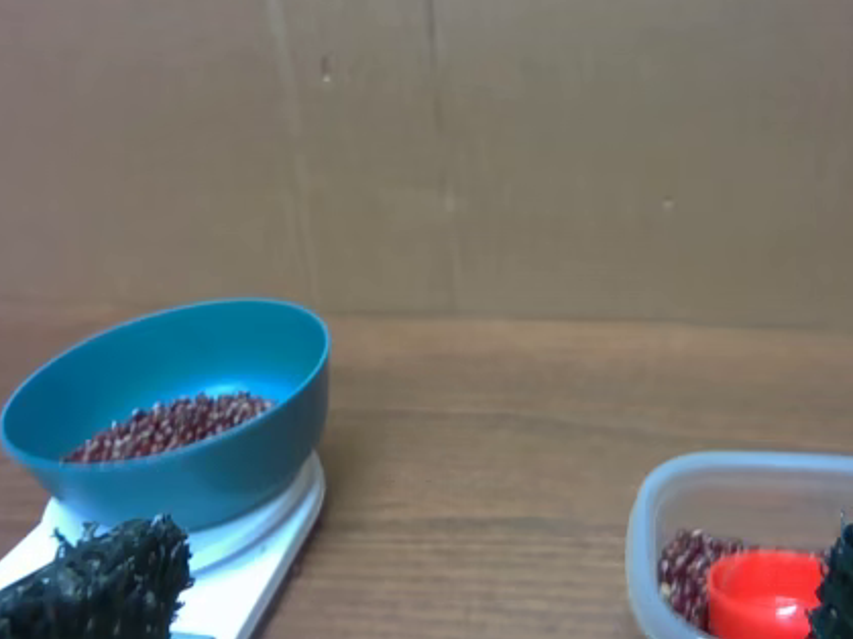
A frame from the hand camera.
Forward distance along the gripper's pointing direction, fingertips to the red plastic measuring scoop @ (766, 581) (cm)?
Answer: about 14.5 centimeters
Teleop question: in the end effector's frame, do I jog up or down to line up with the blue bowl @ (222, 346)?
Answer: down
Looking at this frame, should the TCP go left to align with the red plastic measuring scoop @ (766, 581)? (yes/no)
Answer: no
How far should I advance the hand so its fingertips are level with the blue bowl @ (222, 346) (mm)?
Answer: about 318 millimeters
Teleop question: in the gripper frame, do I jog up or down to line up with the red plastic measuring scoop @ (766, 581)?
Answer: down
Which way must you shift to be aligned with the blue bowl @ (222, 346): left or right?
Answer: left
